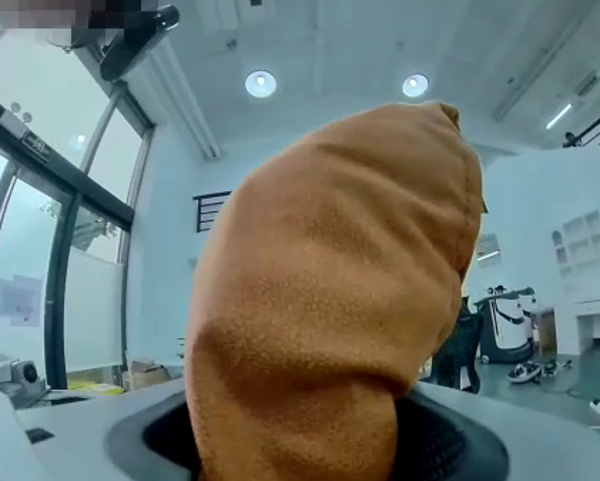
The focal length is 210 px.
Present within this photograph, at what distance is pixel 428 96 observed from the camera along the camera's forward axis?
4.551m

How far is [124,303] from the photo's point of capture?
2.168m

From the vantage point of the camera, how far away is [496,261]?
5227 mm

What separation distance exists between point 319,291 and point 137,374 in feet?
8.126

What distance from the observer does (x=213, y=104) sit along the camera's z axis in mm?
4393

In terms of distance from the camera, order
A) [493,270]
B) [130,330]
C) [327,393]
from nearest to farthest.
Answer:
[327,393], [130,330], [493,270]

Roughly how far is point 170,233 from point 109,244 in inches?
38.03

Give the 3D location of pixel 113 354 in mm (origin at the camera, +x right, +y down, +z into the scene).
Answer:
(-2216, 1255, 1822)

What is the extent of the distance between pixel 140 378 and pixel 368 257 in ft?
8.229

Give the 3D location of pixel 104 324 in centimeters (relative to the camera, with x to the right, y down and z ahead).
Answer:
(-226.1, 88.4, 184.1)

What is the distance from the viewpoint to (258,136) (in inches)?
176.20

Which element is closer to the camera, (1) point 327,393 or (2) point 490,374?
(1) point 327,393

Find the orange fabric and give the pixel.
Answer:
(321, 333)

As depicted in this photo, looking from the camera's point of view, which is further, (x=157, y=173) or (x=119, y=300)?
(x=157, y=173)

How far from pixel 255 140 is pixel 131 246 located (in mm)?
3233

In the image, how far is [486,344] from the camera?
7.799ft

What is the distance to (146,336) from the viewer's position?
2.112m

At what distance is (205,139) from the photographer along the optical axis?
4066mm
